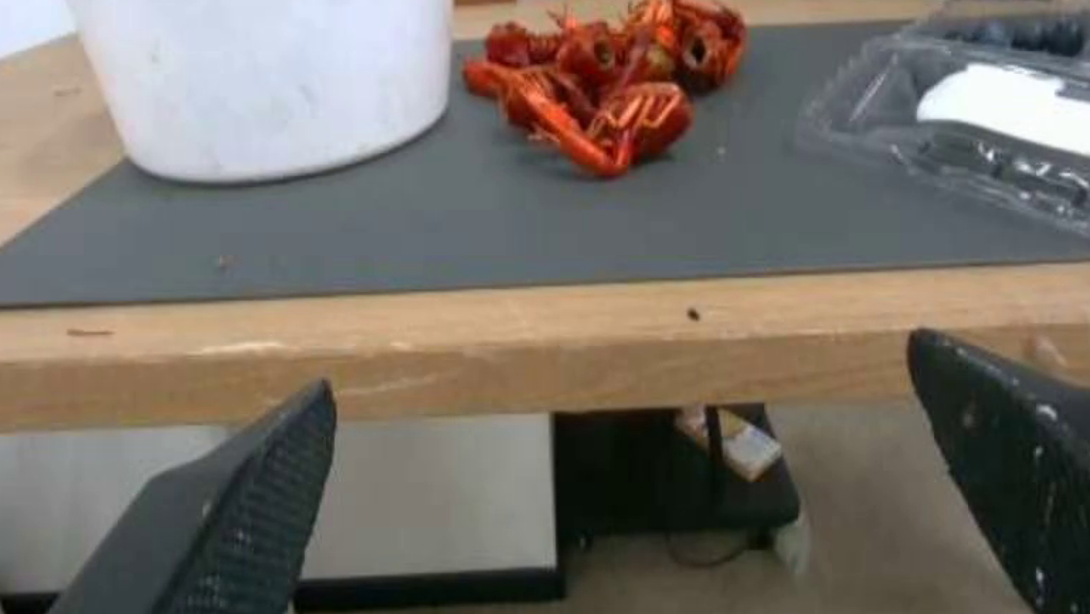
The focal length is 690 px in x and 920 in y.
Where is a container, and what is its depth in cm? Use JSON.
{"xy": [264, 44], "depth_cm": 31.6}
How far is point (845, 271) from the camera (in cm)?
25.4
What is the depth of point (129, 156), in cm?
37.4
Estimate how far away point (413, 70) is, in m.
0.37
